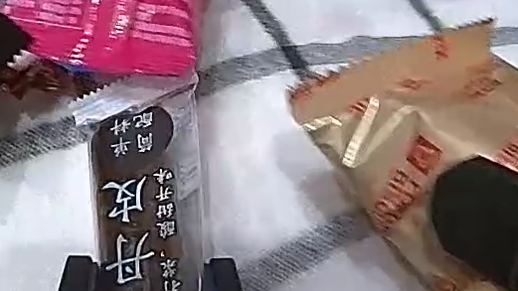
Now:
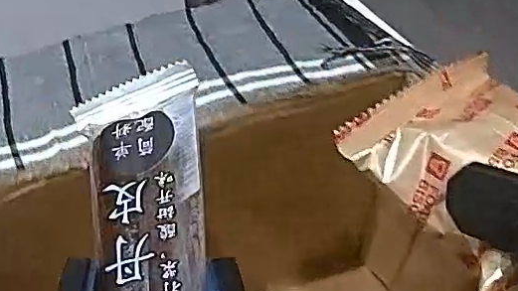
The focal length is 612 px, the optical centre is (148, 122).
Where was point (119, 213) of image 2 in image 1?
moved
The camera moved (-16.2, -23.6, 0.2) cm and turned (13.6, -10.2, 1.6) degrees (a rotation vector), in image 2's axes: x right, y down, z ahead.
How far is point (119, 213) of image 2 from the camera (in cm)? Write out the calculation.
In image 1: it moved, so can't triangulate
Depth by eye ≈ 12.5 cm
